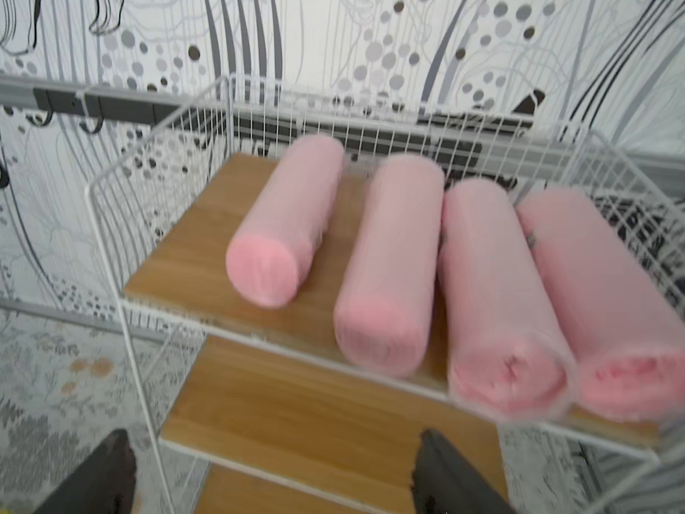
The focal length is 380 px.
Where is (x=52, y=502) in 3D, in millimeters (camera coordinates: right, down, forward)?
(-54, 43, 64)

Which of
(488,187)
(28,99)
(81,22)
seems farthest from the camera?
(28,99)

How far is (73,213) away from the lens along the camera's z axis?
55.1 centimetres

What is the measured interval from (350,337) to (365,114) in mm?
310

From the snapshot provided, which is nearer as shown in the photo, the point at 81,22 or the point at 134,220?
the point at 81,22

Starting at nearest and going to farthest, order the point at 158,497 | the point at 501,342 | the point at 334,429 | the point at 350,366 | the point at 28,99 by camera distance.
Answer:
1. the point at 501,342
2. the point at 350,366
3. the point at 334,429
4. the point at 28,99
5. the point at 158,497

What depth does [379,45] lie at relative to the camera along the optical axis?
39.4 cm

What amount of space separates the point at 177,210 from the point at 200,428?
32.0cm

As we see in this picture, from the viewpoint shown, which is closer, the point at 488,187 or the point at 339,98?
the point at 488,187

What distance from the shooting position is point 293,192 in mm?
233

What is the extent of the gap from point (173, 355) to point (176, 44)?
48.2cm

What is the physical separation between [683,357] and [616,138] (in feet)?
1.06

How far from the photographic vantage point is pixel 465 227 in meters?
0.24

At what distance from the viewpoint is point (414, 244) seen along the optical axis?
0.709 ft

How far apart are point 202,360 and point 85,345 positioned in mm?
411

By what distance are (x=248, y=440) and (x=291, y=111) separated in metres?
0.32

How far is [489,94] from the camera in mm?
421

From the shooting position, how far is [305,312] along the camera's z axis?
0.23m

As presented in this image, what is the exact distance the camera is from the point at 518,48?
15.52 inches

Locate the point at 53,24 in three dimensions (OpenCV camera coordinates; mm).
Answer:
(-339, -256, 380)

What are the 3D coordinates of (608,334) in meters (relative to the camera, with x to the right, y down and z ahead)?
(0.118, 0.032, 0.201)

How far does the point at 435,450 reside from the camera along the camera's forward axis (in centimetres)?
9.3
